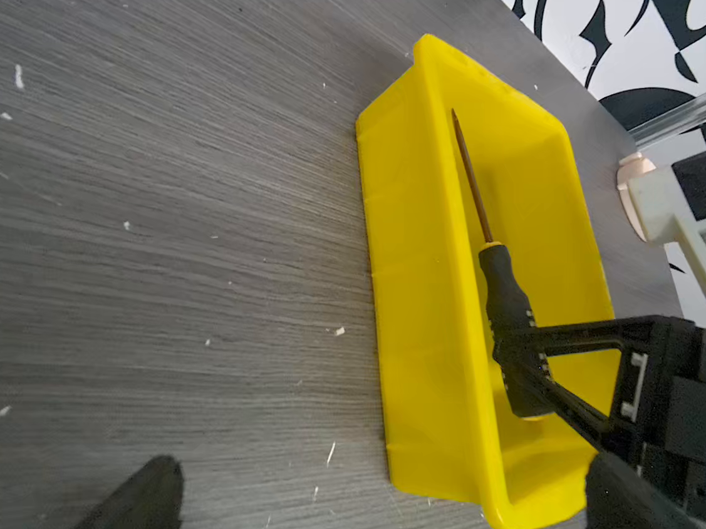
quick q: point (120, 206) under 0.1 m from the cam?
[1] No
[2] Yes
[1]
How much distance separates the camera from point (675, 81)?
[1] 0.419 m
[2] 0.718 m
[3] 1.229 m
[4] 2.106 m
[2]
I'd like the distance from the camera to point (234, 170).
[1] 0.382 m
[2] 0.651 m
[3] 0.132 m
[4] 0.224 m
[4]
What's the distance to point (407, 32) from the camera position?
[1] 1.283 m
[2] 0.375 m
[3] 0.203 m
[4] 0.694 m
[2]
